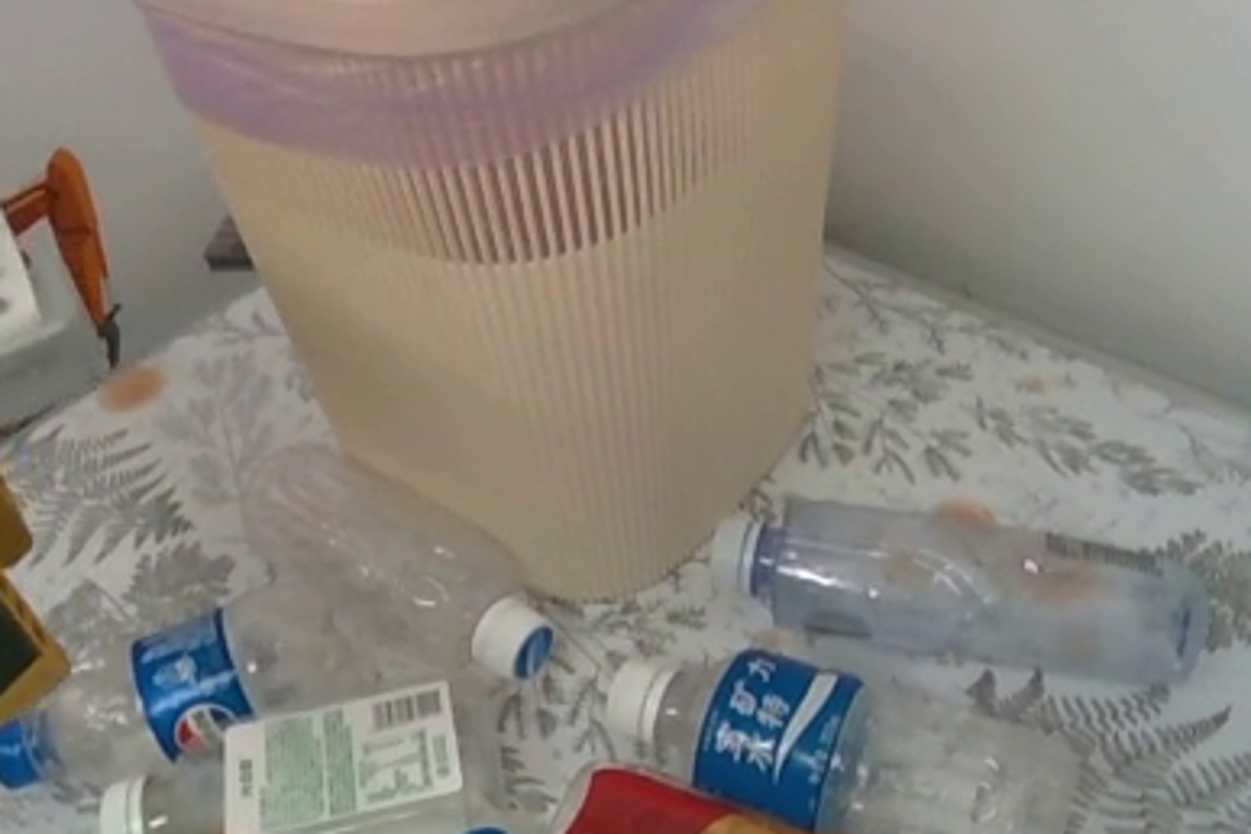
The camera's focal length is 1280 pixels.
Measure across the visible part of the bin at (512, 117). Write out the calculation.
Actual size: about 25.0 cm
Edge pixels: (265, 281), (845, 3)
Size in pixels = sqrt((845 - 265)^2 + (281 - 3)^2) = 643 px
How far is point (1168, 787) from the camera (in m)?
0.465
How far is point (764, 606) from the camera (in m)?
0.554
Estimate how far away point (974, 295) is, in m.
0.731
